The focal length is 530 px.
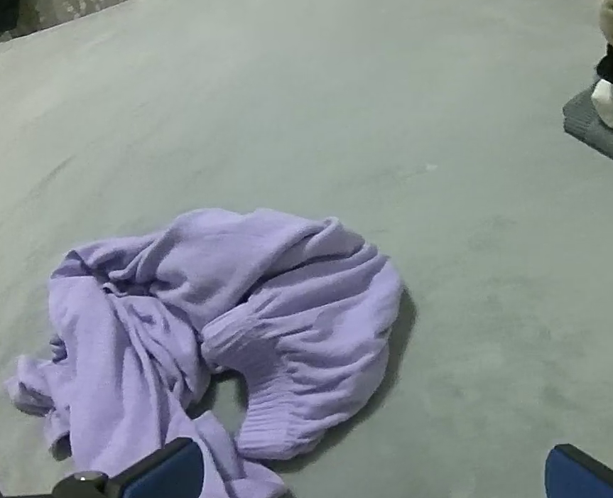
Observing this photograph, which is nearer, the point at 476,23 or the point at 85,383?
the point at 85,383

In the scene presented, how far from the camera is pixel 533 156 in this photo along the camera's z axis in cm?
35.5

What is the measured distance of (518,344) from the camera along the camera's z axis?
23.6cm

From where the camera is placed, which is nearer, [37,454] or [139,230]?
[37,454]

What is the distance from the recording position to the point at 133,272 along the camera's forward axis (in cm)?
26.4

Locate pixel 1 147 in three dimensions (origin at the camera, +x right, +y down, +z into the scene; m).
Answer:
(-0.431, -0.154, 0.652)

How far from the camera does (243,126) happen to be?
48.0 cm

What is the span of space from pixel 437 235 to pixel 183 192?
20.6 cm

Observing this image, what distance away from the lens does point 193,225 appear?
0.249 meters

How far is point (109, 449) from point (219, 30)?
74.3 cm

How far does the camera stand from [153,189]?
1.403 feet

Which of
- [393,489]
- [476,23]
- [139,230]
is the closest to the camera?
[393,489]

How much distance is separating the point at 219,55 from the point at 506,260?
0.533 meters

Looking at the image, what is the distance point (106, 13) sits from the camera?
130.6cm

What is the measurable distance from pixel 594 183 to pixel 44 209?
46.0cm

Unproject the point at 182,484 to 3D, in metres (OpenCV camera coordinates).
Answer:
(-0.031, 0.055, 0.116)

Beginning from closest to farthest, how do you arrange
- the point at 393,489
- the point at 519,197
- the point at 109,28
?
1. the point at 393,489
2. the point at 519,197
3. the point at 109,28

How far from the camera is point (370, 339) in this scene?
0.232 m

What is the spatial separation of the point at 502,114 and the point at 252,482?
1.138ft

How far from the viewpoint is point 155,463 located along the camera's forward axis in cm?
10.9

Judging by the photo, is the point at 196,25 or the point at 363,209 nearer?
the point at 363,209

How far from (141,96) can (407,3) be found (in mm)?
395

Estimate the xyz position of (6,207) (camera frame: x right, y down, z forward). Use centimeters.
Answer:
(-31.3, -5.3, 49.2)
